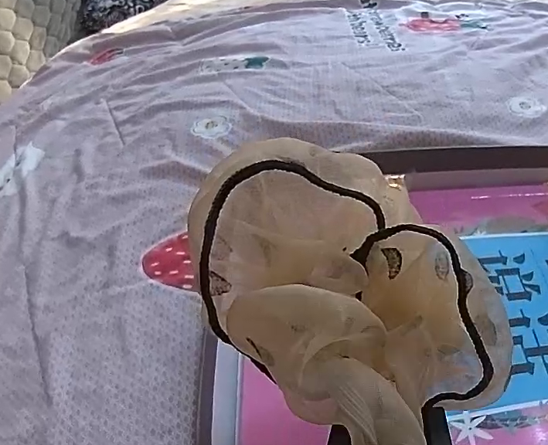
pixel (444,13) depth: 61.3 centimetres
real distance pixel (545,56) to pixel (502,235): 31.7 centimetres
pixel (89,324) observed depth: 27.1 centimetres
